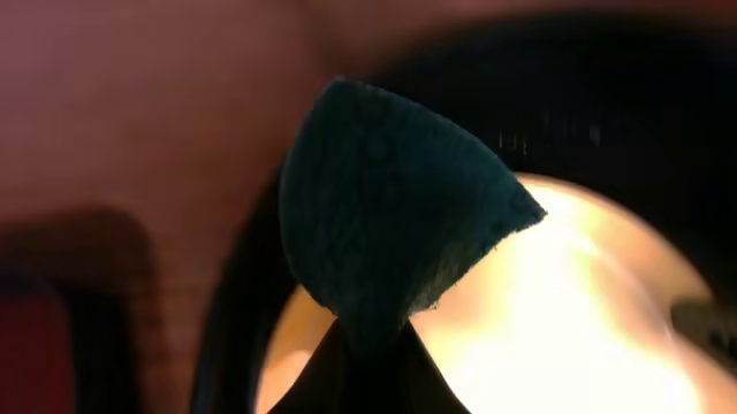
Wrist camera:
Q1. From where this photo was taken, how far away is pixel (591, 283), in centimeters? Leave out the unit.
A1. 16.5

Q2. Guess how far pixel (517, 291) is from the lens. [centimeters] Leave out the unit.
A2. 16.8

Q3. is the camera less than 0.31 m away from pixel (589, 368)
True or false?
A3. true

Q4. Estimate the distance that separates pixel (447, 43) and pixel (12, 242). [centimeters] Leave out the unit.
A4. 22.2

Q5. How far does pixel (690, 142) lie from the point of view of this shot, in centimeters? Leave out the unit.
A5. 19.1

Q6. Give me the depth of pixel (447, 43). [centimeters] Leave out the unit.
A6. 19.1

